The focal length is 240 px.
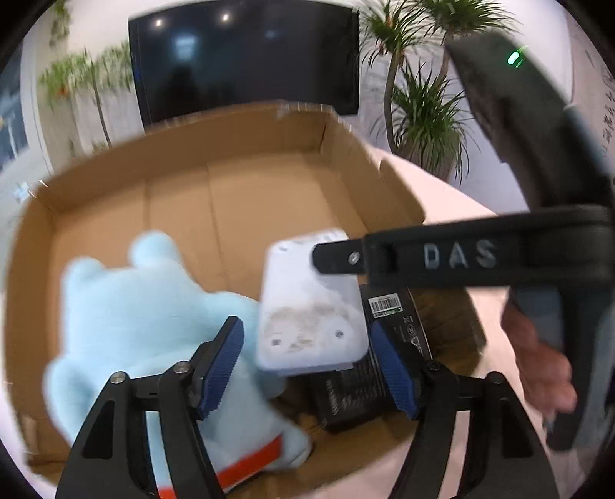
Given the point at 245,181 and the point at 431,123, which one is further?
the point at 431,123

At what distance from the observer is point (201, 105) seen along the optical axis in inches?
31.23

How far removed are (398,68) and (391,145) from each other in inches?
20.82

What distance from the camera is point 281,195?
295mm

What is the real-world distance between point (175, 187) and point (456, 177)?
175.5cm

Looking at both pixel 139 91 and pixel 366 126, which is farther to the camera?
pixel 366 126

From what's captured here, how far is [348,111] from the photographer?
1173mm

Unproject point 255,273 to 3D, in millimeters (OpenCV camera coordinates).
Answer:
(-52, 22, 244)

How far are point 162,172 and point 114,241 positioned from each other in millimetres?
115

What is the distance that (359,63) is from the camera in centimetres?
98.5

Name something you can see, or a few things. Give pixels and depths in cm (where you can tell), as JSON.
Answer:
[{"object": "black box", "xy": [369, 383]}, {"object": "open cardboard box", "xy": [230, 153], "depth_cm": 29.9}, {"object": "light blue plush toy", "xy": [153, 318]}, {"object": "black TV", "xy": [245, 54], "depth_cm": 72.7}]

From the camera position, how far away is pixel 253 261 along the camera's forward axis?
251mm

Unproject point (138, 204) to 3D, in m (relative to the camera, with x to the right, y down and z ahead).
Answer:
(-0.230, -0.068, 0.264)

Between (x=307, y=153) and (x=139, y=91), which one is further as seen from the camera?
(x=139, y=91)

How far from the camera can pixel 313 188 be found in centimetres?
30.6

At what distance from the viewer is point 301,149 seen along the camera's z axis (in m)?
0.336

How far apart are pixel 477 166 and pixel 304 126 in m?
1.586

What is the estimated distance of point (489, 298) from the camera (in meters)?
0.264
